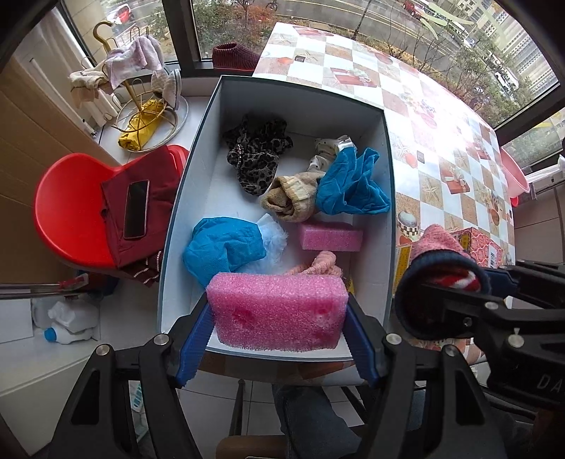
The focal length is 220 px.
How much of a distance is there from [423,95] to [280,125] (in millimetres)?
428

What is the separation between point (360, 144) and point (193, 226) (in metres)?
0.250

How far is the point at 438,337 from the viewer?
0.085 meters

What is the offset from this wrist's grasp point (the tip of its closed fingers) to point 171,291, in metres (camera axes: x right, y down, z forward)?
(-0.094, 0.010, 0.043)

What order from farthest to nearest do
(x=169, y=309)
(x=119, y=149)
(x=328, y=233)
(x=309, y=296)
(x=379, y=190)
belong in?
1. (x=119, y=149)
2. (x=328, y=233)
3. (x=379, y=190)
4. (x=169, y=309)
5. (x=309, y=296)

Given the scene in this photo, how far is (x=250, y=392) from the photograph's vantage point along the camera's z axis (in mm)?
734

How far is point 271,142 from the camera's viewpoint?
0.259 meters

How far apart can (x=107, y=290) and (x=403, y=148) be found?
106.9 centimetres

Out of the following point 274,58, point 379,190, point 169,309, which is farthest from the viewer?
point 274,58

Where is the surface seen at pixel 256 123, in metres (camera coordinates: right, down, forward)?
(-0.028, -0.163, 0.270)

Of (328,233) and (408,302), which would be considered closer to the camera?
(408,302)

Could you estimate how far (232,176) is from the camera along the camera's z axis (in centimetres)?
27.5

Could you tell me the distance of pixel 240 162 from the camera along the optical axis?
248 millimetres

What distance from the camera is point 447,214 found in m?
0.311

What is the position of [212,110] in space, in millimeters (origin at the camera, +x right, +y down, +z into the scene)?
(-71, -143, 199)

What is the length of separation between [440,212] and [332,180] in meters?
0.263

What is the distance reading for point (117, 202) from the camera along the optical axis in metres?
0.476

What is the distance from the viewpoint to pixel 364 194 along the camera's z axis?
20.5cm

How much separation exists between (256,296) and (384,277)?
147 millimetres

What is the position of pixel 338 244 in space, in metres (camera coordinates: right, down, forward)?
(0.068, 0.004, 0.234)

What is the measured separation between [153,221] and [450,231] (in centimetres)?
65.8

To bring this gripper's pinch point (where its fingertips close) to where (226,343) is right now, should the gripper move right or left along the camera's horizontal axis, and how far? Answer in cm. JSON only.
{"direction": "left", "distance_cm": 2.9}

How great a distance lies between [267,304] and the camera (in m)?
0.100

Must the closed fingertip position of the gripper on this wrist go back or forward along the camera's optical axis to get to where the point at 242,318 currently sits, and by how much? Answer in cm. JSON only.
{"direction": "back", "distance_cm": 2.7}

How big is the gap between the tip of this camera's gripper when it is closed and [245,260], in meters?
0.078

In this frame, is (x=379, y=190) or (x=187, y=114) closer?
(x=379, y=190)

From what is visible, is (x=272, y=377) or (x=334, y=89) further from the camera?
(x=334, y=89)
